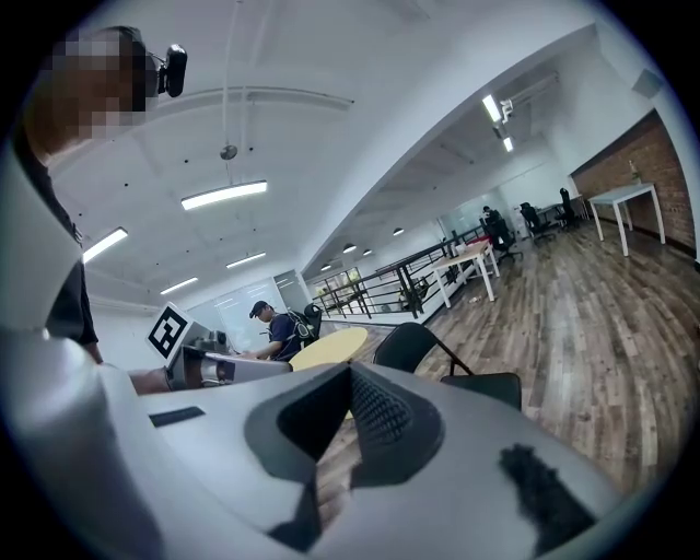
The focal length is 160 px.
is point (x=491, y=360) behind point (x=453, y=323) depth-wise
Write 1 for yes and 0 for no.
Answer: 0
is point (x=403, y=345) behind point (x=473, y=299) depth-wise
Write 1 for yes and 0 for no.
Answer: 0
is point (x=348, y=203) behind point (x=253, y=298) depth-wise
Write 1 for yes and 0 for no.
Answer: 0
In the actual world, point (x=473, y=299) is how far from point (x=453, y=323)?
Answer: 0.67 metres
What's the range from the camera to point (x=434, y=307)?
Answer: 2.55 metres
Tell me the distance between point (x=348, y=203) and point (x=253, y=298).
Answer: 4.53 metres
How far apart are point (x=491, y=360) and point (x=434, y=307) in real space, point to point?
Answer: 1.53 metres
